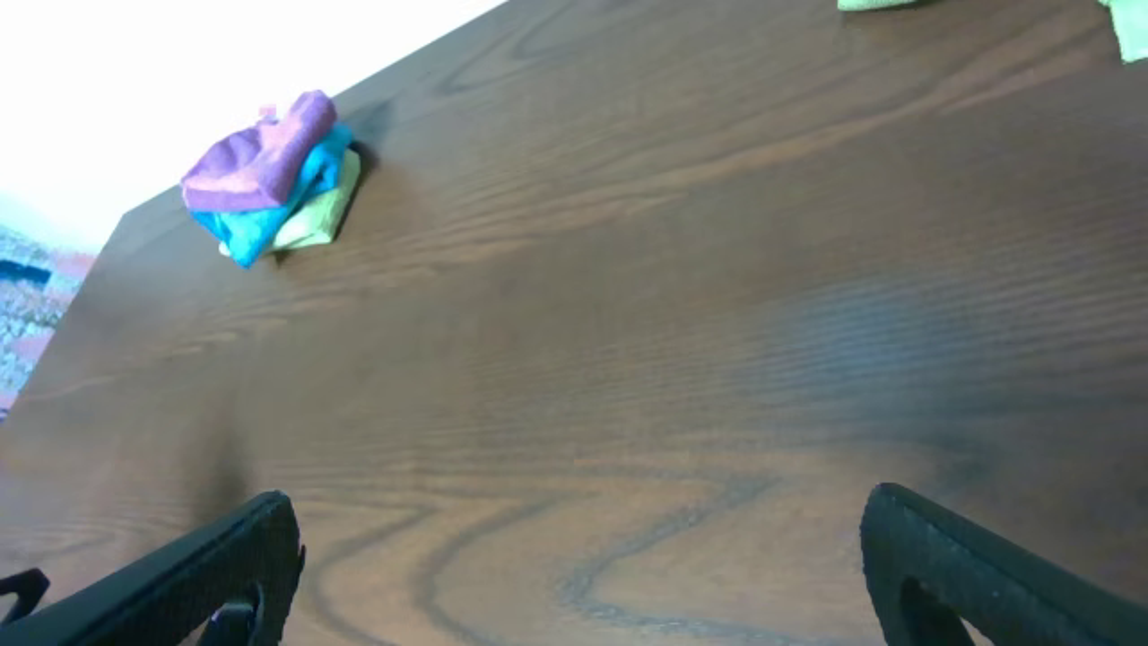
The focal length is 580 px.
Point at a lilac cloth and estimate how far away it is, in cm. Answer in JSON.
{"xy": [241, 180], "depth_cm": 52.3}
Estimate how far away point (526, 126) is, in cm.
48.0
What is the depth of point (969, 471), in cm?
22.1
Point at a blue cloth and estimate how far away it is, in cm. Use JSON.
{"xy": [244, 230], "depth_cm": 54.3}
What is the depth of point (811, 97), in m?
0.344
